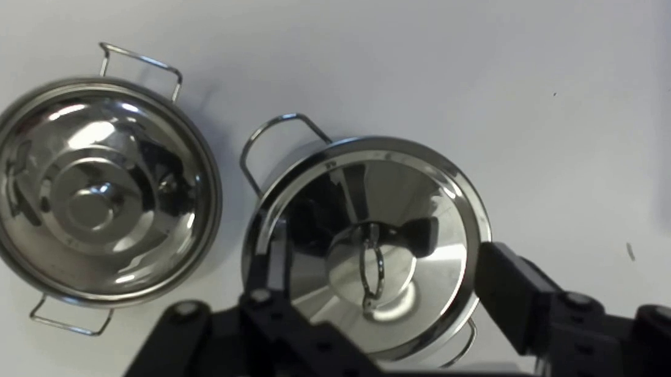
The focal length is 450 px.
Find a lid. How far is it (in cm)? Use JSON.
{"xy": [100, 186], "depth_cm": 18.7}
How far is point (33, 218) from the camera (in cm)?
19.1
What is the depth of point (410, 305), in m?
0.186
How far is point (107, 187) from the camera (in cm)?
18.8
